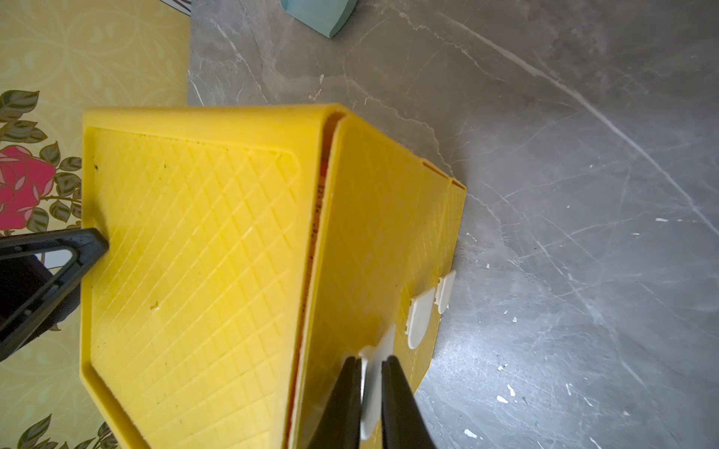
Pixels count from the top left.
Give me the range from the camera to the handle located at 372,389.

95 mm

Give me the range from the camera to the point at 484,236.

256 mm

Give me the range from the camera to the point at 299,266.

80 mm

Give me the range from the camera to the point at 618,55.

202 mm

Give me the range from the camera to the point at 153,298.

132 mm

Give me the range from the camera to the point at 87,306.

183 mm

